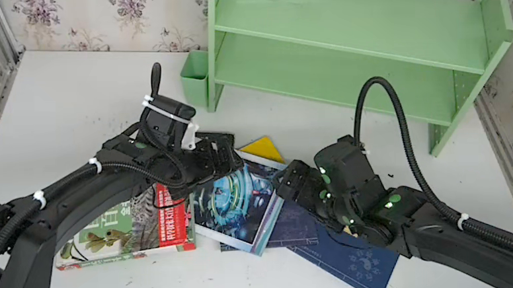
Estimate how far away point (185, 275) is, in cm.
87.5
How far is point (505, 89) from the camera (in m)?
1.158
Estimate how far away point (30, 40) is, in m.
1.237
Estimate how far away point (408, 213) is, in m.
0.605
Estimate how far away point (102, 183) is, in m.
0.568
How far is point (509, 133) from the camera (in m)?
1.140
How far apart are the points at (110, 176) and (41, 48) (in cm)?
79.1
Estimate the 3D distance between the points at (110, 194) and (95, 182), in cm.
2.9
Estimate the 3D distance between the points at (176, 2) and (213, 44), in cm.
28.3
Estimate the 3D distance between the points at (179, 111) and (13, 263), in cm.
33.1
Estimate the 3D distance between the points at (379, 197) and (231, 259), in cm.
33.3
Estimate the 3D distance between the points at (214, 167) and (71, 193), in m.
0.294
